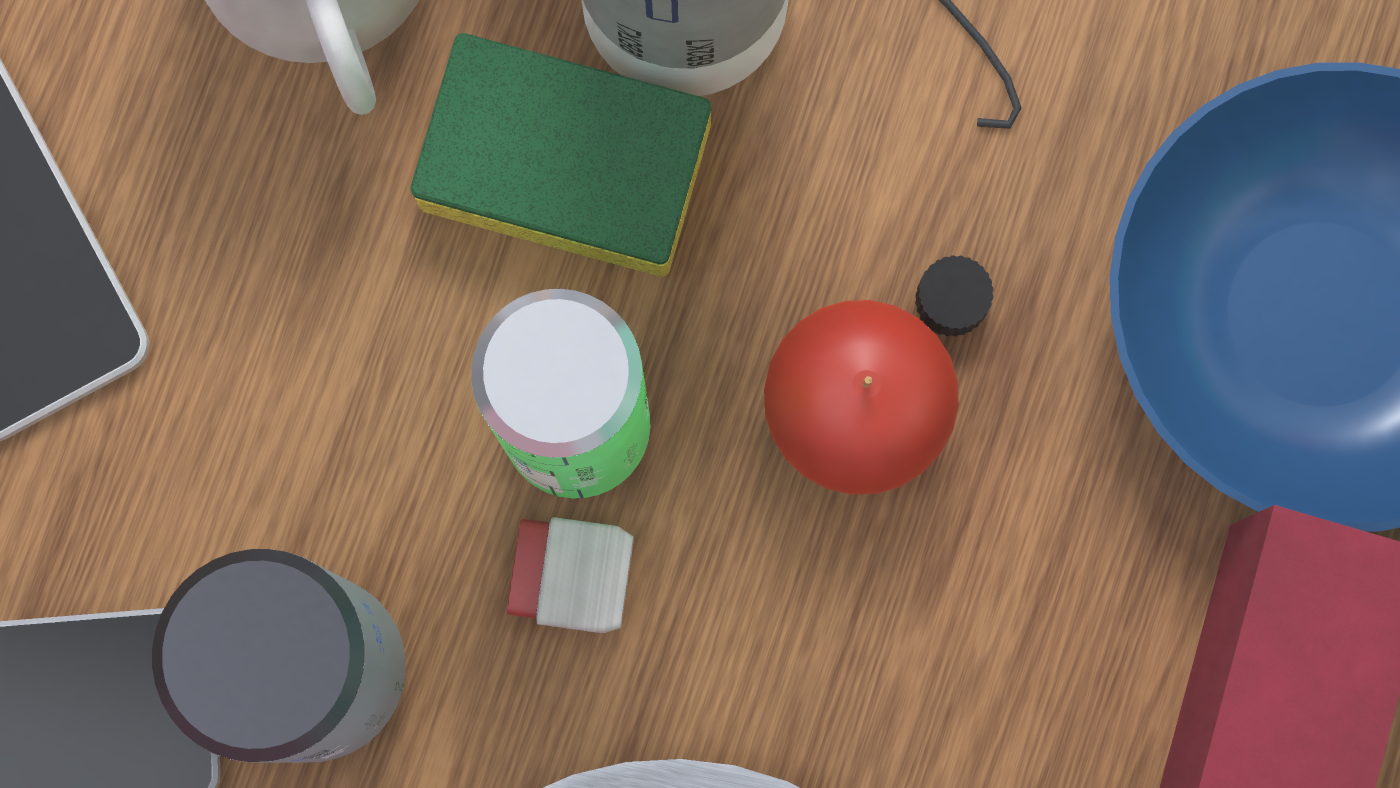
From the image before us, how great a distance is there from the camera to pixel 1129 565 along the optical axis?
931 mm

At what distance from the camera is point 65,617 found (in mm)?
921

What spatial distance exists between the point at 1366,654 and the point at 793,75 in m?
0.292

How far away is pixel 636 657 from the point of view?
92.6cm

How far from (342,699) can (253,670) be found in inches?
1.14

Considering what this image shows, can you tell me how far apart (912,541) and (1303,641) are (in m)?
0.147

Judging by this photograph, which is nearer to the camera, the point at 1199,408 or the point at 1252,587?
the point at 1252,587

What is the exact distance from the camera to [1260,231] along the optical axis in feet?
3.094

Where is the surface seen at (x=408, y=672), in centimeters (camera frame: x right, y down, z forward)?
(-10.3, 9.9, 92.6)

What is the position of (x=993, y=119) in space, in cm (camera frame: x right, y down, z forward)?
(10.7, -10.0, 95.1)

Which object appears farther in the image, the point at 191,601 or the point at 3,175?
the point at 3,175

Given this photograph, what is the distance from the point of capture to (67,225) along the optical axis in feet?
3.084

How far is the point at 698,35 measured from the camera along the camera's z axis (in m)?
0.875

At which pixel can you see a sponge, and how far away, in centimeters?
(561, 154), 92.1 centimeters

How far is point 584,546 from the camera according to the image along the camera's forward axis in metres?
0.920

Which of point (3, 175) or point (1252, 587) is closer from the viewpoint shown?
point (1252, 587)

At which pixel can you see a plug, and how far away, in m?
(571,574), 0.918 m

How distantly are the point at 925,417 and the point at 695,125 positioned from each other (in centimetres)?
13.5

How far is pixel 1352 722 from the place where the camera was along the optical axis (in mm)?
850
